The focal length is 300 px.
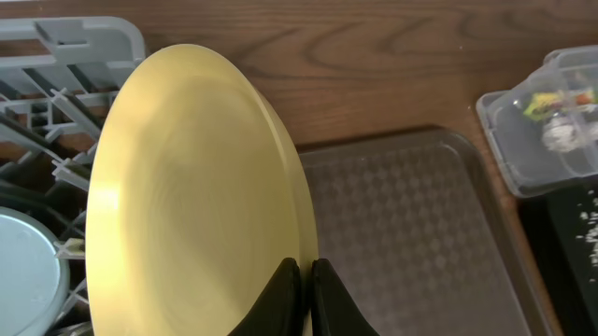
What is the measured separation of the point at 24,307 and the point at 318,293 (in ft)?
0.681

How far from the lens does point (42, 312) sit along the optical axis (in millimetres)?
185

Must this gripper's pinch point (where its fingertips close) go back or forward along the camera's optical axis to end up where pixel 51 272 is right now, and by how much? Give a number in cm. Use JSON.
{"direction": "forward", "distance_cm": 10.3}

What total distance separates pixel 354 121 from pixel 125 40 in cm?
23.8

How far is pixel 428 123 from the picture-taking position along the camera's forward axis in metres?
0.375

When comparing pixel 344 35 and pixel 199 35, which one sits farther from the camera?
pixel 344 35

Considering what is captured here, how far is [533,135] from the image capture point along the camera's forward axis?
1.257ft

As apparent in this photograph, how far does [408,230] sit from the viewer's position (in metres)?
0.328

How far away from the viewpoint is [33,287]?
0.612 feet

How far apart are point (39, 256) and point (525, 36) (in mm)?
630

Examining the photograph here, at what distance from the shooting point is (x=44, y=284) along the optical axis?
19.2cm

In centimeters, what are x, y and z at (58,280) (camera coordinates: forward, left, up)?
(19.9, 16.1, -7.4)

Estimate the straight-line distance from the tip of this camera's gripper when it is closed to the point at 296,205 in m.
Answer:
0.022

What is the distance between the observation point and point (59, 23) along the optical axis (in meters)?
0.219

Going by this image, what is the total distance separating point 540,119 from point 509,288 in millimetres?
208

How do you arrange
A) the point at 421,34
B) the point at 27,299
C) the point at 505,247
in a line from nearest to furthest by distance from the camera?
1. the point at 27,299
2. the point at 505,247
3. the point at 421,34

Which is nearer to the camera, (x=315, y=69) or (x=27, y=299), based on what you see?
(x=27, y=299)

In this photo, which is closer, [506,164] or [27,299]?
[27,299]

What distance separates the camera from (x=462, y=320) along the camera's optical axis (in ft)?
1.017

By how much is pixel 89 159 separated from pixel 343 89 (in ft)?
0.902

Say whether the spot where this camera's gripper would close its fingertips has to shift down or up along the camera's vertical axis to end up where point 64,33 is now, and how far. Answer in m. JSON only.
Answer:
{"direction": "up", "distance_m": 0.136}

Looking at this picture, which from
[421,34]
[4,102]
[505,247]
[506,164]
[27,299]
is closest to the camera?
[27,299]

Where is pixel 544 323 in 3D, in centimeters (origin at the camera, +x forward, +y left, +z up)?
(32.1, -26.0, -16.6)

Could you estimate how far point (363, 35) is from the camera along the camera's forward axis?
0.398 meters

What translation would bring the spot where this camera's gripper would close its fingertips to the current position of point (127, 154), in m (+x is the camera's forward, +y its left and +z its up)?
(0.082, 0.101, 0.042)

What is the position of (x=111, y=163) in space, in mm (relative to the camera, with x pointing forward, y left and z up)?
(176, 111, 3)

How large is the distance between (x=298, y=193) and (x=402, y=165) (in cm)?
27.4
